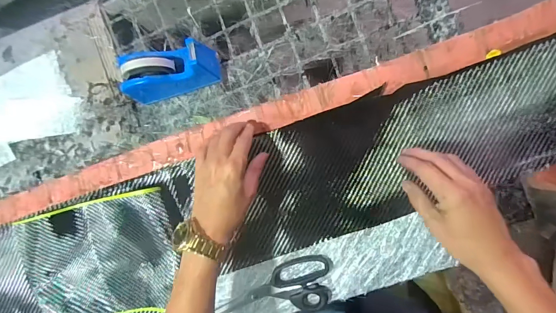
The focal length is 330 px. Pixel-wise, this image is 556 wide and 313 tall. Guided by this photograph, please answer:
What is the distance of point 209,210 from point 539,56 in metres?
0.465

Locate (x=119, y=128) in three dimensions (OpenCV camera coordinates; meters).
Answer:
(-0.304, -0.053, 0.624)

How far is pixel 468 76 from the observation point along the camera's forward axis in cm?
43.5

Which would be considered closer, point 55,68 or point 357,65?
point 357,65

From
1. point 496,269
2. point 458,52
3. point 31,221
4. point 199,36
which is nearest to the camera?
point 496,269

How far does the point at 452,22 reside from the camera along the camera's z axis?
484 mm

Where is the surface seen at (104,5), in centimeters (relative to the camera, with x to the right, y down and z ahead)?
(-33.4, -29.0, 62.8)

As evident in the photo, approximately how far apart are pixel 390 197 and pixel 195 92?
1.243 feet

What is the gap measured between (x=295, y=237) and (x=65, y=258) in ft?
1.131

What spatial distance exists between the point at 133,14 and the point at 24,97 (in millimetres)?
258

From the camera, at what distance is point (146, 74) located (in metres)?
0.528

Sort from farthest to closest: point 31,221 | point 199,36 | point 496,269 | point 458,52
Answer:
point 199,36 → point 31,221 → point 458,52 → point 496,269

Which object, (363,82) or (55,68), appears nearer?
(363,82)

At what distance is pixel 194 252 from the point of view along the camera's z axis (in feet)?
1.193

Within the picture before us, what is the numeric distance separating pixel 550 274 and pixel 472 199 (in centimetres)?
119.5

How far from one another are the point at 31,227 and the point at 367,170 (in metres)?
0.507

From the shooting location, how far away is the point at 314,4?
0.544 meters

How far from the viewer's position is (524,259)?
0.321 metres

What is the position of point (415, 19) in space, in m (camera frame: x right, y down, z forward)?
(0.210, -0.210, 0.499)

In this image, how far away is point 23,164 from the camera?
0.667 m

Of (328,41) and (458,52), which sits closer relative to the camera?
(458,52)

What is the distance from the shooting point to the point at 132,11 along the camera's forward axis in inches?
24.09

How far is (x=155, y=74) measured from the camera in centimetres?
53.4
